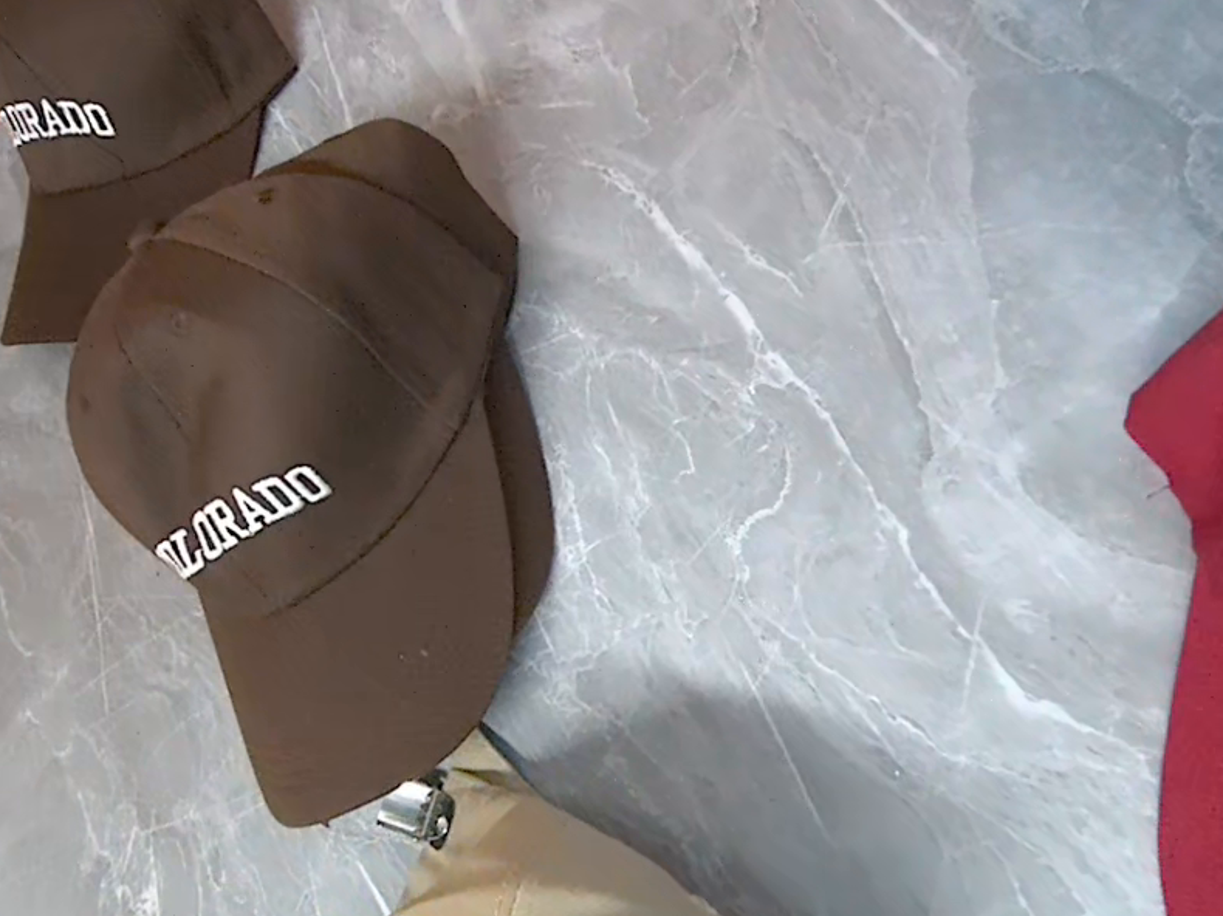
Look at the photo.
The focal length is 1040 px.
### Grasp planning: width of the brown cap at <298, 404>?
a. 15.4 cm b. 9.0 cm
a

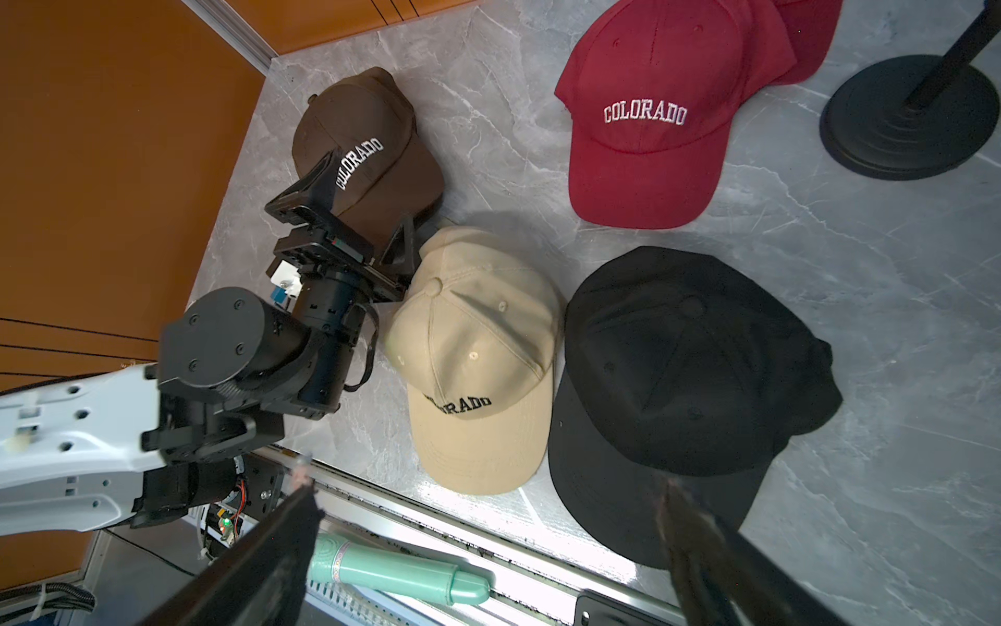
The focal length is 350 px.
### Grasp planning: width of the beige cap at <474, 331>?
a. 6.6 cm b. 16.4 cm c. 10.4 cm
b

